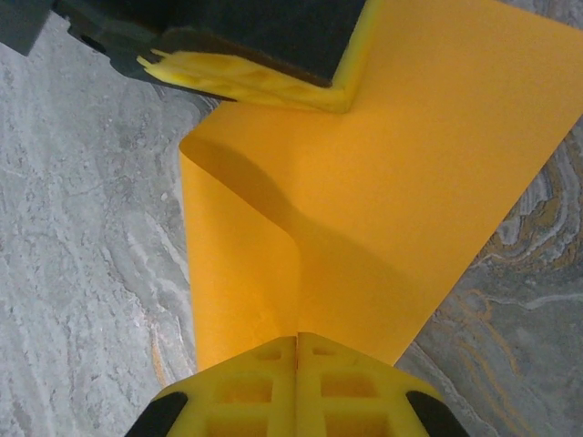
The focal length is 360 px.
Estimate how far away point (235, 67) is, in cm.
8.2
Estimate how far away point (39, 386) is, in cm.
12.8
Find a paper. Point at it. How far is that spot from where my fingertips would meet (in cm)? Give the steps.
Where the fingertips would meet: pixel (296, 353), depth ~ 9.3 cm
Paper: pixel (334, 227), depth ~ 10.9 cm
Forward = object depth - fingertip depth = 10.9 - 9.3 = 1.6 cm
Right of the fingertips ~ 1.2 cm
Down from the fingertips ~ -3.3 cm
Distance = sqrt(forward**2 + right**2 + down**2) = sqrt(1.6**2 + 1.2**2 + (-3.3)**2) = 3.9 cm
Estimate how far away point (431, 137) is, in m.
0.107
